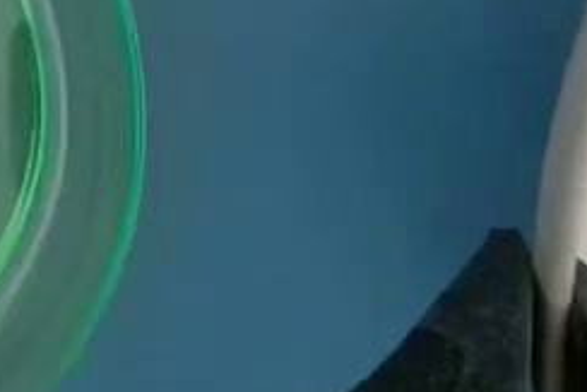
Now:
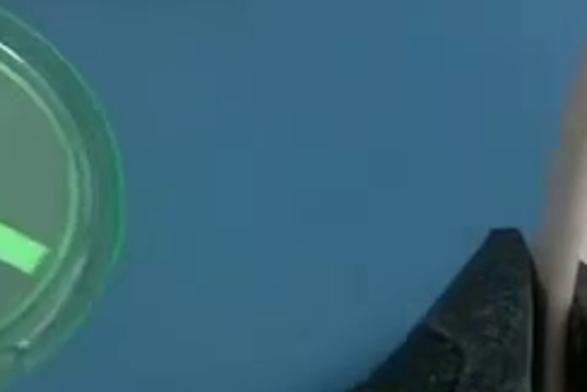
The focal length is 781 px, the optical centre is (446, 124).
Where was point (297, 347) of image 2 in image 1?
out of view
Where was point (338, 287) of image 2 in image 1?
hidden
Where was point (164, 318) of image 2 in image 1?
out of view
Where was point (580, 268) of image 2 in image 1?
on the gripper
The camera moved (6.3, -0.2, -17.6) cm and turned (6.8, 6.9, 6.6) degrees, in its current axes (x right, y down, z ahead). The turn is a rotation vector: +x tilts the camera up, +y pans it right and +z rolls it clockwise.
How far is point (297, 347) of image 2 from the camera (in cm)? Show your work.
In image 1: out of view, so can't triangulate
Depth by eye: about 34.1 cm
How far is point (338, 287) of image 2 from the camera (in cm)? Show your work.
In image 1: hidden, so can't triangulate
Depth by eye: about 34.6 cm
